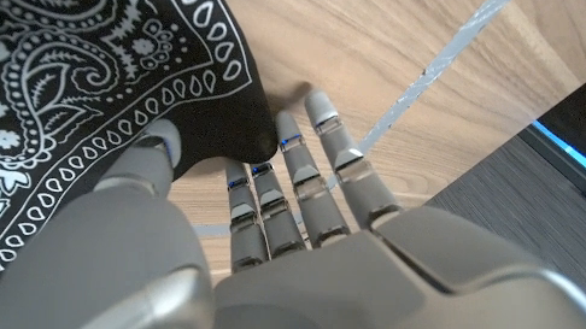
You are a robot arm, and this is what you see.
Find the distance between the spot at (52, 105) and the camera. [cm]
Somewhere near 10.5 centimetres.
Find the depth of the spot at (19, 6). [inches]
2.9 inches or so.
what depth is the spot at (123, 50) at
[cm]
Roughly 10.1 centimetres from the viewpoint.
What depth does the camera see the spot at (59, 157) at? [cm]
Roughly 12.8 centimetres from the viewpoint.
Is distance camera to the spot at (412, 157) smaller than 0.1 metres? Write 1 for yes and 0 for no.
0
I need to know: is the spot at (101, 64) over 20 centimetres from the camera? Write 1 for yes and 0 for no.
0
